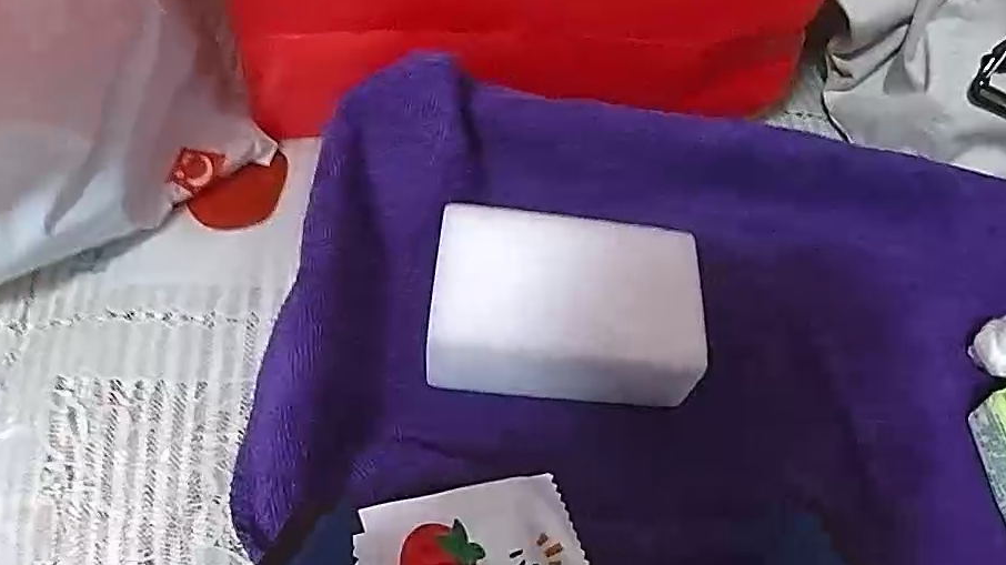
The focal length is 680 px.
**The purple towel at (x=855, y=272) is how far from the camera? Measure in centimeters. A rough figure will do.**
26 centimeters

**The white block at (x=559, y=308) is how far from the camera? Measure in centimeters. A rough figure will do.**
19 centimeters

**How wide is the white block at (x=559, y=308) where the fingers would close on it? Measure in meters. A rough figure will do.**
0.05 meters

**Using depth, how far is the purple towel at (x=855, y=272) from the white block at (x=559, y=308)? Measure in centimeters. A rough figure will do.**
14 centimeters

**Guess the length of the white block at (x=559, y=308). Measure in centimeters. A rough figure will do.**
8 centimeters

